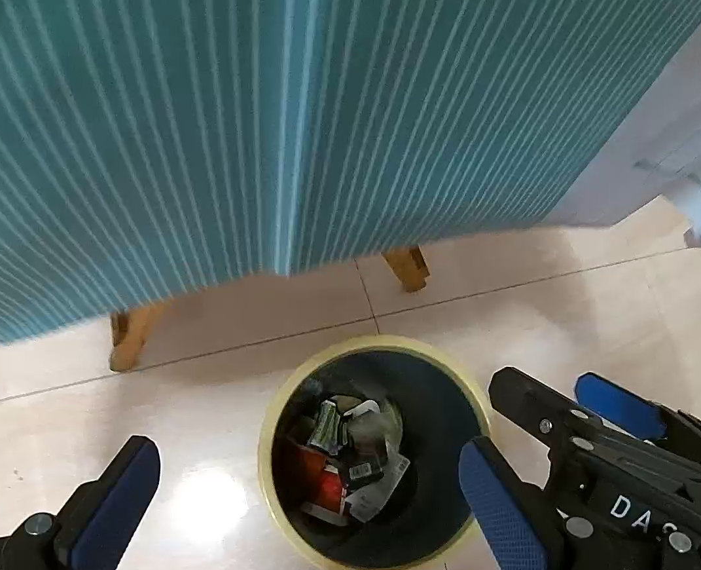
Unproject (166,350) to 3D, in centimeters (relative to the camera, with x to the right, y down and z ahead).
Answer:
(-28.5, 9.8, 57.4)

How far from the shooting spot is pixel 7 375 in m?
0.492

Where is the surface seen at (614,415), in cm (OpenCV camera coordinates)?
(14.0, 6.2, 16.8)

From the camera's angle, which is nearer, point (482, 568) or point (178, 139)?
point (178, 139)

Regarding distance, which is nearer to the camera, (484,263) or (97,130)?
(97,130)

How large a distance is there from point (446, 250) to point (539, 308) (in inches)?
8.75

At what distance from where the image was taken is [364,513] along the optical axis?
0.492m

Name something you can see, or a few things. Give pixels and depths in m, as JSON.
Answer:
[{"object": "bin", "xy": [287, 519], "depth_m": 0.294}, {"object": "tiny wrappers", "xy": [349, 466], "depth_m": 0.461}]

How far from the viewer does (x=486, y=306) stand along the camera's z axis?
2.357ft

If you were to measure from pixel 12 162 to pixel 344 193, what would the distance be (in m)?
0.085

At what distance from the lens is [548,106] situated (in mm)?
98

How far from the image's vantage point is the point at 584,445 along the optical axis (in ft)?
0.311

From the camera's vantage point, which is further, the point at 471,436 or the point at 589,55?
the point at 471,436

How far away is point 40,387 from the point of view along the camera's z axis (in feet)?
1.639

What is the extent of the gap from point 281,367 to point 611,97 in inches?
22.29

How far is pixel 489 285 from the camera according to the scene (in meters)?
0.740

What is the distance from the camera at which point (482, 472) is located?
0.099 m

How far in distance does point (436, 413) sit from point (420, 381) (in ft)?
0.166
